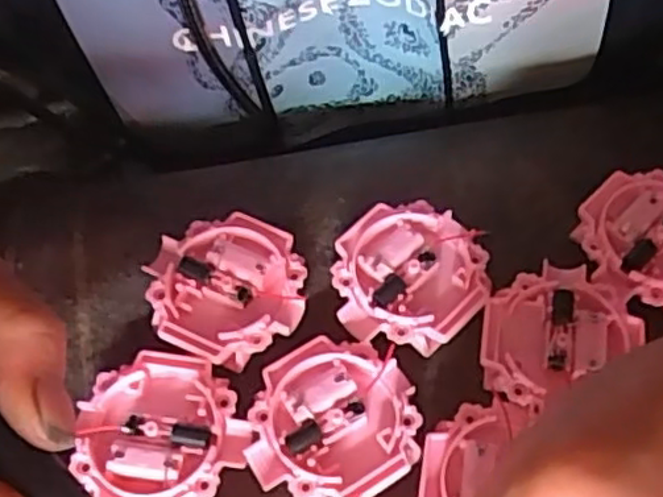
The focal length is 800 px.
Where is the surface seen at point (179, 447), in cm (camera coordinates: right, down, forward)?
(-4.7, 6.2, 25.1)

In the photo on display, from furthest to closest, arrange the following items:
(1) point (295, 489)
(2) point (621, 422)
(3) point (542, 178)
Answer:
(3) point (542, 178)
(1) point (295, 489)
(2) point (621, 422)

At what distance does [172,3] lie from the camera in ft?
0.940

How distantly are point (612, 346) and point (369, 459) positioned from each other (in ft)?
0.287

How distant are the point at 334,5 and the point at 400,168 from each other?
67mm

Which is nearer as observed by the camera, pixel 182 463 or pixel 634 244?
pixel 182 463

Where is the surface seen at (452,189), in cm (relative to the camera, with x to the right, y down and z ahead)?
(4.7, -2.3, 30.8)

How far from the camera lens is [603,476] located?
15.7 centimetres

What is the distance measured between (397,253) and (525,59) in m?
0.113

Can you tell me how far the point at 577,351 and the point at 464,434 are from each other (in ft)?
0.155

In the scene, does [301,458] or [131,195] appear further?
[131,195]

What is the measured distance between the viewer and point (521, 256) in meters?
0.290

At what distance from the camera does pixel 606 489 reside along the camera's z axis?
0.155 metres

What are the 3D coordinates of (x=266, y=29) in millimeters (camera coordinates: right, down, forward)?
(-24, -82, 303)

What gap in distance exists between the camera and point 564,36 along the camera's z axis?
0.319m

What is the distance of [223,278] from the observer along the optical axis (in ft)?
0.913

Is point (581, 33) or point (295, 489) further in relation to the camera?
point (581, 33)

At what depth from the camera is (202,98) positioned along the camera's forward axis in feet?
1.116

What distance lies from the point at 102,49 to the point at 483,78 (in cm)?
15.6

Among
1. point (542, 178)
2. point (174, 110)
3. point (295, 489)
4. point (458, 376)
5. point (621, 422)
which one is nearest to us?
point (621, 422)

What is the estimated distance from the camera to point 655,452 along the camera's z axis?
0.161 metres

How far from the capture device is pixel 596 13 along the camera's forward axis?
30.7 cm

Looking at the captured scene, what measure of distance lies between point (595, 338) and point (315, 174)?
12.6cm
